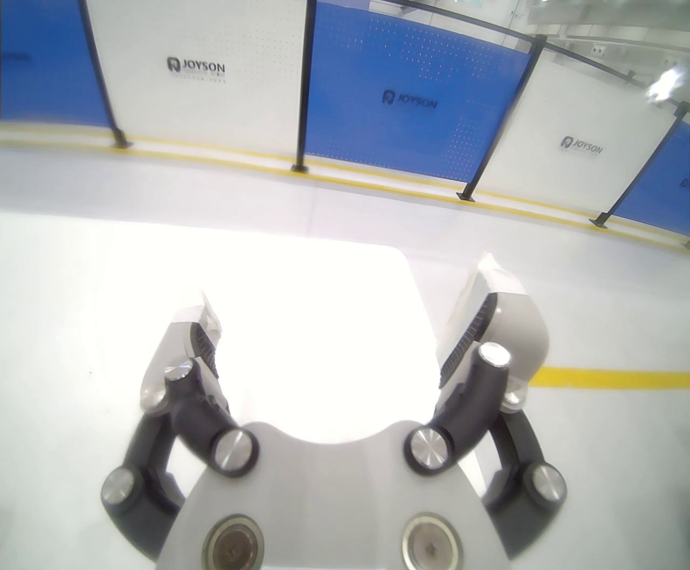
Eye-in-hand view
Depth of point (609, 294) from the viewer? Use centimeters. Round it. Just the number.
162

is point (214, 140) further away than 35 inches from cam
Yep.

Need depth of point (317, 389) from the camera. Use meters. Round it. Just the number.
0.27

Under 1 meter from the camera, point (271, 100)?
Nope.

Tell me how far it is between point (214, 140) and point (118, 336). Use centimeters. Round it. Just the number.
218

